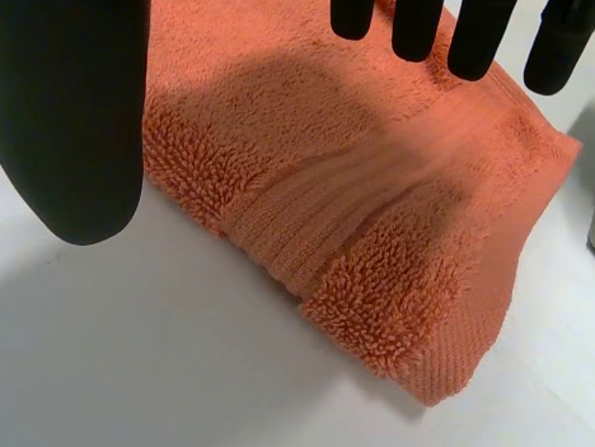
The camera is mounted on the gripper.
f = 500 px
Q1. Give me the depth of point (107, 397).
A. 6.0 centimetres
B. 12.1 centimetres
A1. B.

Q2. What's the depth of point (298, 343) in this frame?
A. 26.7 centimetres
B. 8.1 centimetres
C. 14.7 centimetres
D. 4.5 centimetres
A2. C.

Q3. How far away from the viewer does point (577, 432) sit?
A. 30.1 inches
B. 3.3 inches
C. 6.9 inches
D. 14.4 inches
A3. C.

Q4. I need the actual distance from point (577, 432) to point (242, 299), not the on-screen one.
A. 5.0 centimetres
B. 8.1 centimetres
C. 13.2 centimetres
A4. C.

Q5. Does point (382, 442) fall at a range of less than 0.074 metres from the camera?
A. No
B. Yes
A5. A.

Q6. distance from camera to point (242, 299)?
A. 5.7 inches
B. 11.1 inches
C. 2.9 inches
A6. A.

